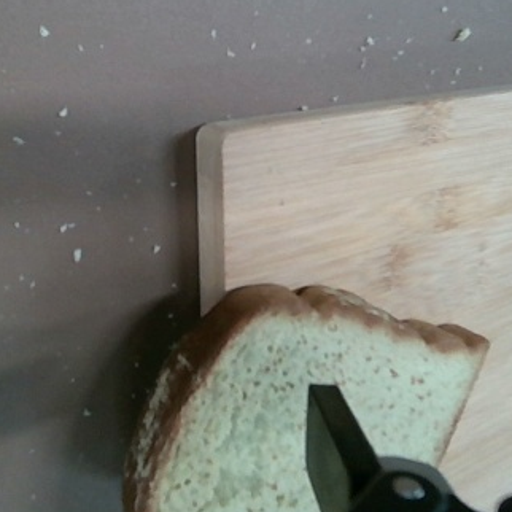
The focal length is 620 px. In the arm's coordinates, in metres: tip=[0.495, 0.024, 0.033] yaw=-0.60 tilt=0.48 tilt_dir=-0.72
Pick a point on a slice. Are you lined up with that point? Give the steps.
Slice: pixel (248, 428)
Where the gripper would land: (78, 339)
Offset right in the image ~ 0.044 m
Offset up in the image ~ -0.027 m
Image right, in the arm's axes = (cos(yaw), sin(yaw)) = (cos(-0.60), sin(-0.60)) = (0.825, -0.565)
Image up, in the arm's axes = (-sin(yaw), cos(yaw)) = (0.565, 0.825)
Move = offset right * image right + offset up * image up = 0.044 * (0.825, -0.565) + (-0.027) * (0.565, 0.825) = (0.021, -0.047) m
New position = tip + move = (0.495, 0.024) + (0.021, -0.047) = (0.516, -0.023) m
Distance to move = sqrt(0.021**2 + (-0.047)**2) = 0.051 m
Lined up (within 0.02 m)? 0.051 >= 0.02, so no
